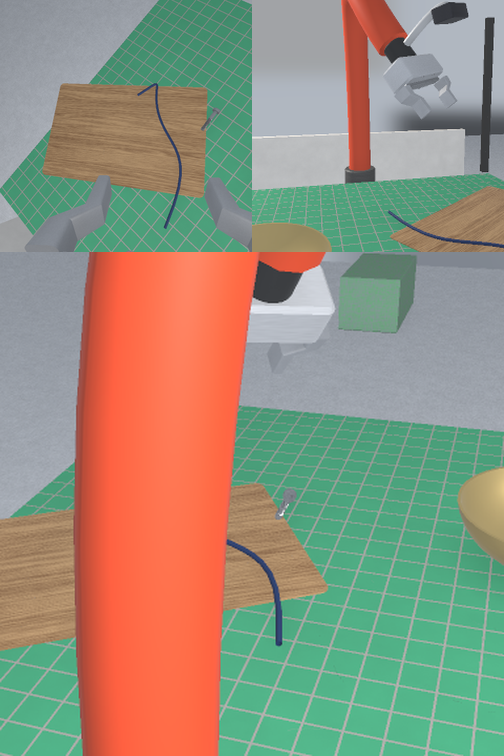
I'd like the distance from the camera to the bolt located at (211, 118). 12.6 inches.
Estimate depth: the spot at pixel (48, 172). 16.0 inches.
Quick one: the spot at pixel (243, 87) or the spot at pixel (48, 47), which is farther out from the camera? The spot at pixel (48, 47).
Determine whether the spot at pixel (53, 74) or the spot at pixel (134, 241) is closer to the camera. The spot at pixel (134, 241).
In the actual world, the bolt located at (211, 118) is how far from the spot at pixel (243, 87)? 4.1 inches.
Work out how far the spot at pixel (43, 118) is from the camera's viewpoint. 48.5 inches.
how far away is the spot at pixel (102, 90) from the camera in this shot 16.2 inches.
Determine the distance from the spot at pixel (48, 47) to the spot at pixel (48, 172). 50.9 inches.
